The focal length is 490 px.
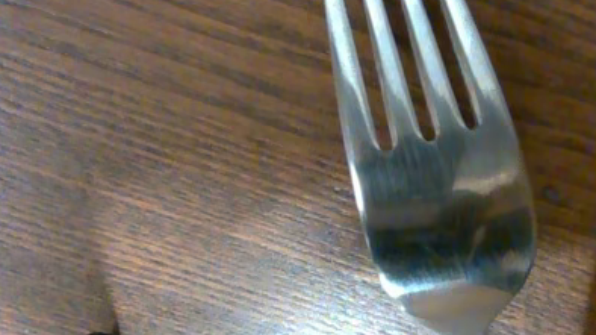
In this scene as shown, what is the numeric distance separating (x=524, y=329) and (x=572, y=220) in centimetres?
2.4

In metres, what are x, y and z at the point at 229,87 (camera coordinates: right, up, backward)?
(-0.012, 0.014, -0.087)

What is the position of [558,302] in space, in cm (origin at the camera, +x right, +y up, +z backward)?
(5.2, -2.7, -9.2)

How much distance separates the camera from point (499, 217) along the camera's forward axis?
7.3 cm

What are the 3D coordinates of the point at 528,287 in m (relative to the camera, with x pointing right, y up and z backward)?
(0.045, -0.024, -0.092)

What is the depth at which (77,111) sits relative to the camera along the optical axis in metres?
0.090

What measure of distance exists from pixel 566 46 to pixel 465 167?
0.031 meters

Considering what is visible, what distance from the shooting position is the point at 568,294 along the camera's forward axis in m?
0.092

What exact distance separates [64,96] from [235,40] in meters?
0.031

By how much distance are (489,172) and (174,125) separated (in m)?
0.054

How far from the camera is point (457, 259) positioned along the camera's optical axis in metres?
0.075

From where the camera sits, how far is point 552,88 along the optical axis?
0.272 ft

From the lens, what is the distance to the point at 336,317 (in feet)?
0.315

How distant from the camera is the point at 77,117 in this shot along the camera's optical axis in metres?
0.090

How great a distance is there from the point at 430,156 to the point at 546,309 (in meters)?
0.046

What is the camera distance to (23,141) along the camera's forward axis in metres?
0.092

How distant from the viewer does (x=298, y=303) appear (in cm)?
9.6

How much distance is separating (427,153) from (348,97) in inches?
0.62
